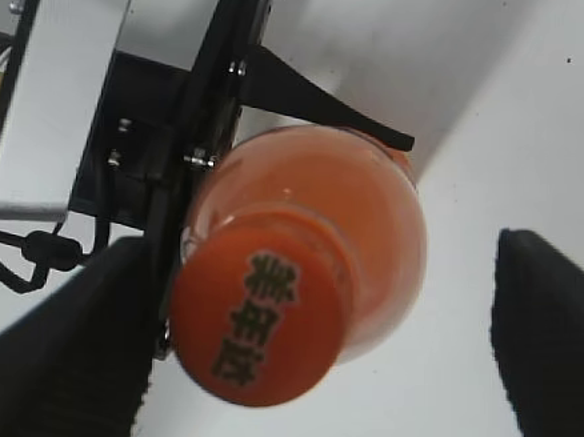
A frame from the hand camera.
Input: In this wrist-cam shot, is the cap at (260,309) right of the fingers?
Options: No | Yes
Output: No
